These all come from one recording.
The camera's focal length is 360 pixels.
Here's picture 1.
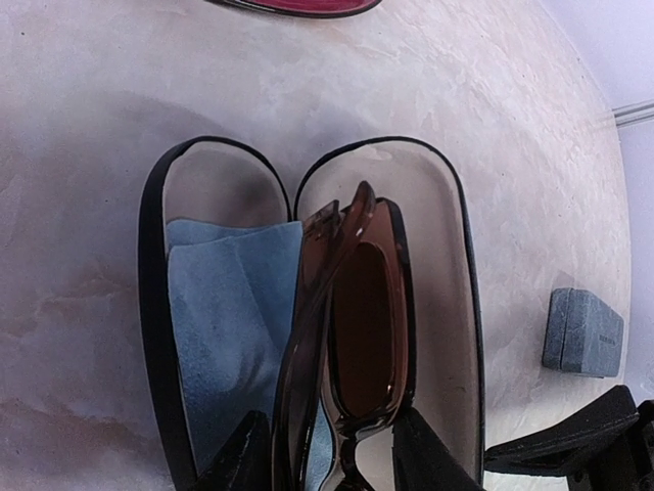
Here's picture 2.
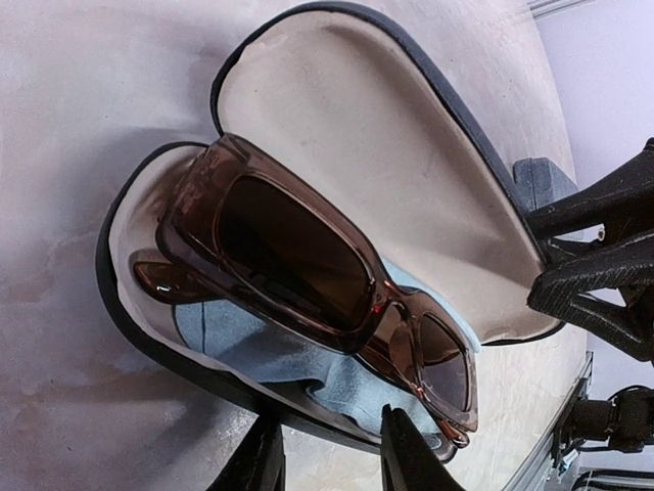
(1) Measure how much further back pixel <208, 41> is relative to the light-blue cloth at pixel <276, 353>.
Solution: 1.1 in
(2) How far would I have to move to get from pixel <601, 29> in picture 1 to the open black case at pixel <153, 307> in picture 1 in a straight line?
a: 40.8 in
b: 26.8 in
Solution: b
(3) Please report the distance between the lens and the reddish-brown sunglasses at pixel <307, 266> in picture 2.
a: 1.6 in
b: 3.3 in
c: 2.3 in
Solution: b
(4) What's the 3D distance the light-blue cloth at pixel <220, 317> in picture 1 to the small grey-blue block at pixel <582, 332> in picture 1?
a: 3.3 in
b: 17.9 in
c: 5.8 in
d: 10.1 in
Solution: d
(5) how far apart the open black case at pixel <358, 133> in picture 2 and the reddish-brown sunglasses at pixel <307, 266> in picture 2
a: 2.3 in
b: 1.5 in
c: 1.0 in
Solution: b
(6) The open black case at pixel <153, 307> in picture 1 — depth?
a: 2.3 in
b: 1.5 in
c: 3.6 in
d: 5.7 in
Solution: c
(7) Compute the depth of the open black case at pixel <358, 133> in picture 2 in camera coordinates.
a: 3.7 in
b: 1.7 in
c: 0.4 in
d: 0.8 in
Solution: a
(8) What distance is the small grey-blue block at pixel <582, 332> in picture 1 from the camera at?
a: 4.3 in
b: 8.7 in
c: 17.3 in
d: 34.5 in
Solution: b
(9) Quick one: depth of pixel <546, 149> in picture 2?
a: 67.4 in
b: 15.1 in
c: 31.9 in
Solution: b
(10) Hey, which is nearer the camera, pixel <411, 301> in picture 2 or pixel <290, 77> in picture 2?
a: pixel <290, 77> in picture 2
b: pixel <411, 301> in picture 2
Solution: a
